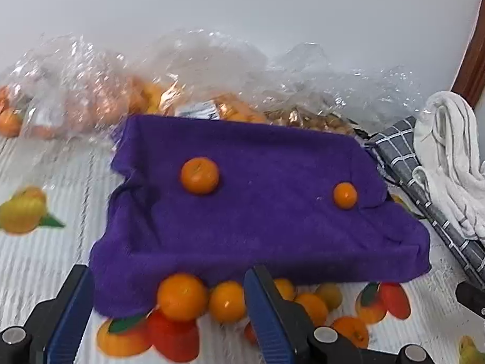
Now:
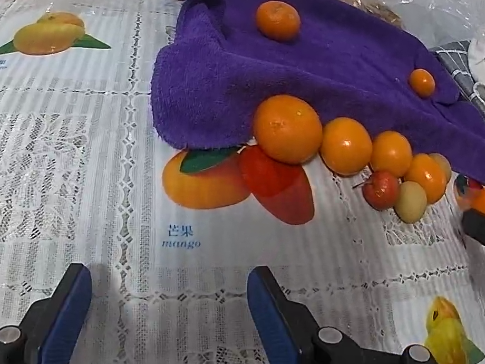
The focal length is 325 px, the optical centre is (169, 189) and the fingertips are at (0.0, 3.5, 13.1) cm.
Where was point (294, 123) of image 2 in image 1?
[180, 299]
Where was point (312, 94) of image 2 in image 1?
[201, 269]
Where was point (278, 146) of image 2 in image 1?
[171, 314]
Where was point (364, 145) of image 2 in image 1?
[240, 304]
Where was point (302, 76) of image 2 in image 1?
[191, 260]
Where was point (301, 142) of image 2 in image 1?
[186, 310]
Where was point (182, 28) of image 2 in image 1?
[110, 221]
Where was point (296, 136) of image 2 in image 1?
[182, 308]
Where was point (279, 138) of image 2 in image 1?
[169, 310]
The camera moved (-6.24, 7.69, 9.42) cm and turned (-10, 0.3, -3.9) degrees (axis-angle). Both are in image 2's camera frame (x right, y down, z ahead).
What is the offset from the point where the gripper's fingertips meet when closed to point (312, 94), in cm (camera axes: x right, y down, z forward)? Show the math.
Same point in image 1: (201, 269)
Lens distortion: too large to triangulate
Depth by eye ≈ 17.3 cm
Right of the camera ≈ 8.4 cm
Down from the camera ≈ -5.6 cm
From the fingertips = (right, down, depth) − fingertips = (8.4, -5.6, 17.3) − (0.0, 3.5, 13.1) = (8.4, -9.1, 4.2) cm
Between the fingers? no
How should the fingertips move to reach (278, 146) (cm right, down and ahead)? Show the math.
Same point in image 1: (171, 314)
Lens distortion: small
Without the rotation = (171, 314) rotated by (10, -0.3, 3.9) degrees = (163, 252)
Parallax in x = 163 − 278 = -115 px
Pixels from centre = 163 − 169 = -6 px
Depth = (focal length × move right − pixels from centre × move ahead) ÷ parallax = (325 × (-6.24) − (-6) × 9.42) ÷ (-115) = (-2028 − (-56.52)) ÷ (-115) = -1971.48 ÷ (-115) = 17.1 cm
Right of the camera ≈ 6.0 cm
Down from the camera ≈ -2.4 cm
From the fingertips = (right, down, depth) − fingertips = (6.0, -2.4, 17.1) − (0.0, 3.5, 13.1) = (6.0, -5.9, 4.0) cm
Between the fingers? no
